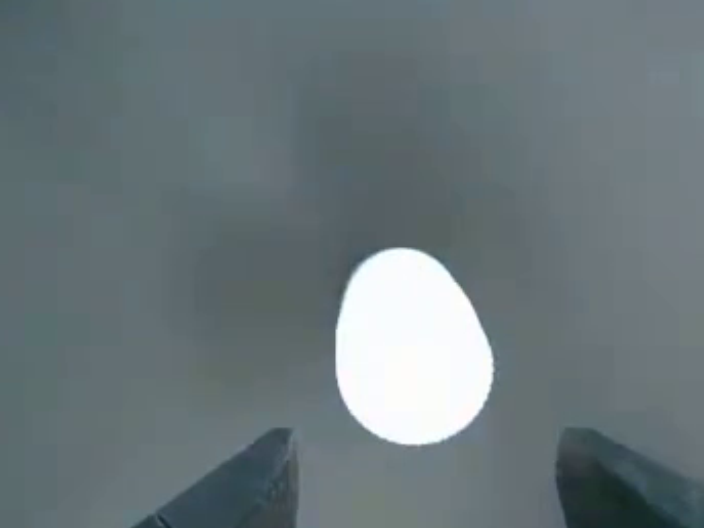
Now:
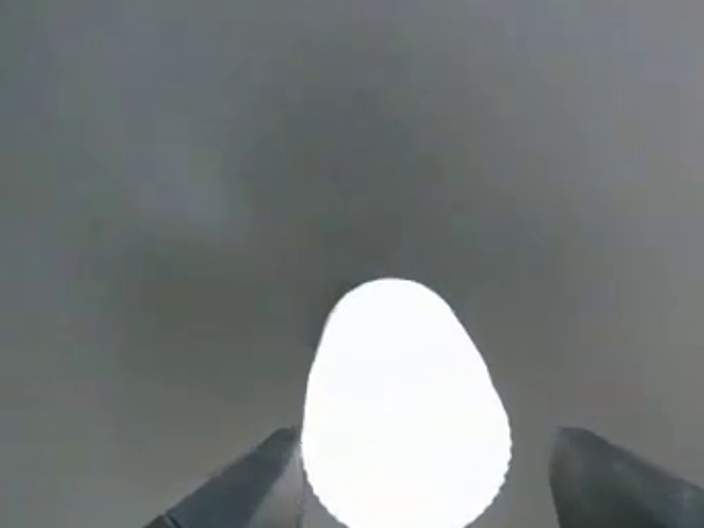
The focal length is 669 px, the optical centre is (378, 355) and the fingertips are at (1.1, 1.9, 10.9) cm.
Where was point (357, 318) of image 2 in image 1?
[372, 283]
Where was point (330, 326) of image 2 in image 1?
[355, 286]
